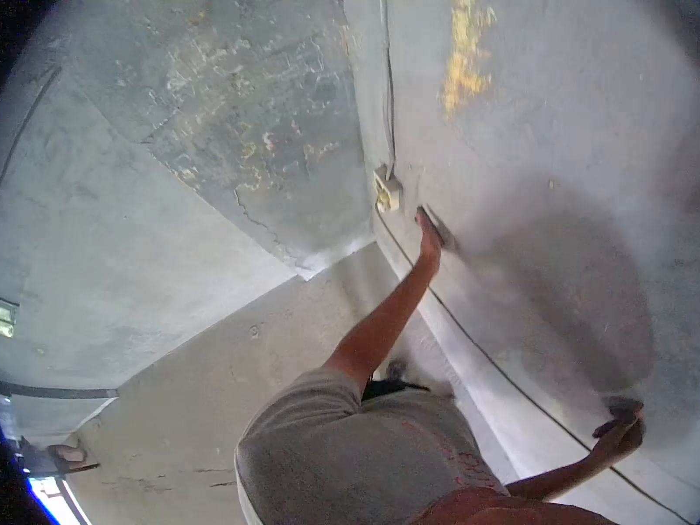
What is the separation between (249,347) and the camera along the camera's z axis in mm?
1467

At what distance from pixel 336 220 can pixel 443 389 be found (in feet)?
3.631

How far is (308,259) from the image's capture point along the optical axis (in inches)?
53.23

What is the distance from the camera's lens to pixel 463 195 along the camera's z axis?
1.342 feet

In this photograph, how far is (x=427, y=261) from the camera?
52.5 centimetres

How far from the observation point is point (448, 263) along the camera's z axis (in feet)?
2.122

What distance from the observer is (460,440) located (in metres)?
0.313

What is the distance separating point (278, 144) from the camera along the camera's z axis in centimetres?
63.9

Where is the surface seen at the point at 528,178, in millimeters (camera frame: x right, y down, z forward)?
(200, -97, 245)

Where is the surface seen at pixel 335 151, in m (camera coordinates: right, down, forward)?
(-0.050, -0.334, 0.760)

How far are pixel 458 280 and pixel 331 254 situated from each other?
889 millimetres

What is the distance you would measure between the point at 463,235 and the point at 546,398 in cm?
41.3

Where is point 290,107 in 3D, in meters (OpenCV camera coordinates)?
(-0.150, -0.363, 0.549)

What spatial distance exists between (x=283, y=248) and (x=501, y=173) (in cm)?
98.4

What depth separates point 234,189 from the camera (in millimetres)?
697

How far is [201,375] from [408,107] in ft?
5.833

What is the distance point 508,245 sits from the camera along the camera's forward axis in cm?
35.3
